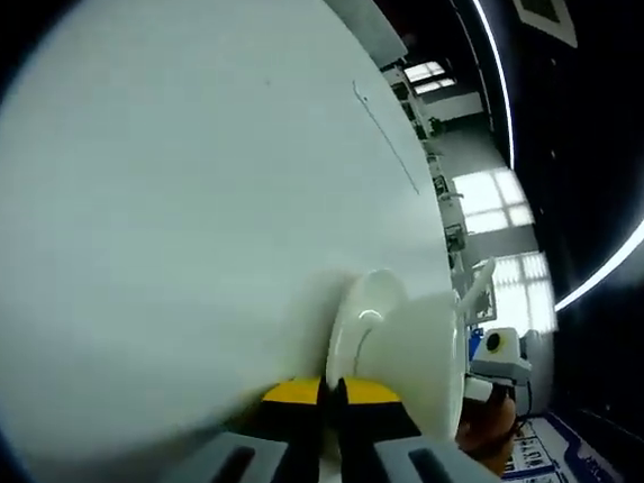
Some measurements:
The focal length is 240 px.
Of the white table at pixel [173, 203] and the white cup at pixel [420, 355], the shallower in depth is the white table.
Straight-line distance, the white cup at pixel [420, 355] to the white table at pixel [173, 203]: 0.12 m.
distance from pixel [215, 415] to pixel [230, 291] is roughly 0.05 m
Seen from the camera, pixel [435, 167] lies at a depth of 3.77 m.
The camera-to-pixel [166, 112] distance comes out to 0.07 m.
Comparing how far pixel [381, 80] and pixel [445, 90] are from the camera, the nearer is pixel [381, 80].
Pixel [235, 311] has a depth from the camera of 0.08 m.
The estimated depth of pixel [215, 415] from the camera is 0.06 m.
